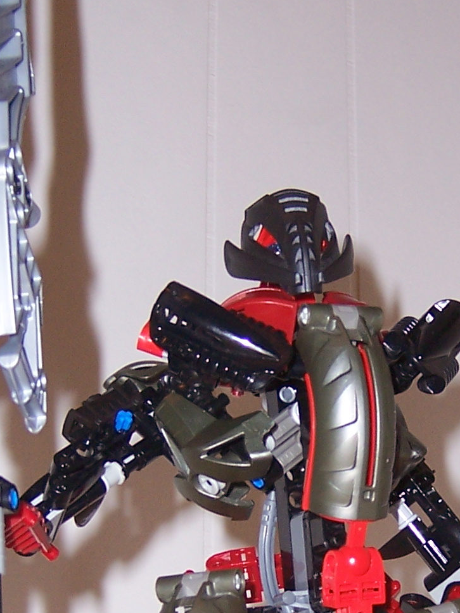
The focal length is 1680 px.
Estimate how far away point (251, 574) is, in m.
0.477
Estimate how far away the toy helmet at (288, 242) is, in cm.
49.3
